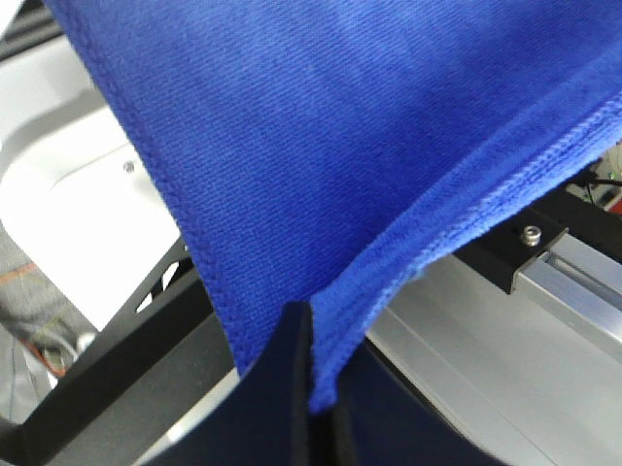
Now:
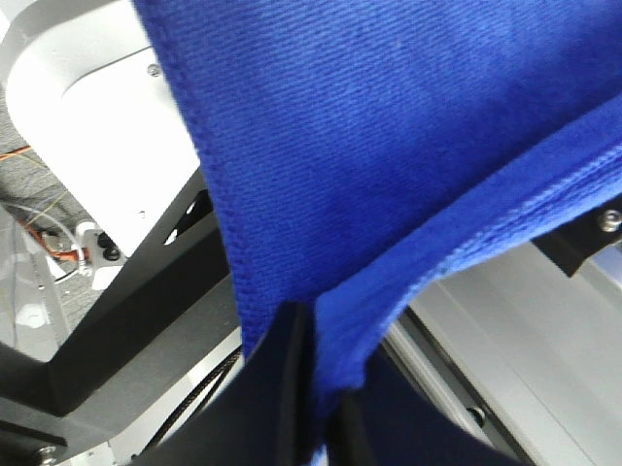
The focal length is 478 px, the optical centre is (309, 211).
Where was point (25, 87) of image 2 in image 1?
[12, 190]
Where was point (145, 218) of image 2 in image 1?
hidden
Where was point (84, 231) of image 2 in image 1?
[84, 344]
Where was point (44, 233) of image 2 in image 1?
[45, 350]
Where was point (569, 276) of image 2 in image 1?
[506, 291]
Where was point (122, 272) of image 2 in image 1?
[96, 339]
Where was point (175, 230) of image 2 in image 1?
[149, 295]
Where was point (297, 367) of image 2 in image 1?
on the gripper
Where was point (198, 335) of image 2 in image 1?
[170, 394]
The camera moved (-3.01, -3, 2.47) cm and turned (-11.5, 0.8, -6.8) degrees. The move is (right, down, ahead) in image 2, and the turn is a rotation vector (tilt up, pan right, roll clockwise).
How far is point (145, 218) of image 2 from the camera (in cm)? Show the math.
Same point in image 1: hidden, so can't triangulate
Depth ≈ 42.5 cm
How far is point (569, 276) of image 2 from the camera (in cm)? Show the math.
Same point in image 1: (506, 291)
Lens distortion: small
Corrected for the turn = (506, 291) rotated by (11.5, -0.8, 6.8) degrees = (490, 216)
Shift in x = 490 - 569 = -79 px
Pixels from centre = 490 - 309 = 181 px
Depth = (focal length × move right - pixels from centre × move ahead) / shift = (478 × (-3.01) - 181 × 2.47) / (-79) = (-1438.78 - 447.07) / (-79) = -1885.85 / (-79) = 23.9 cm
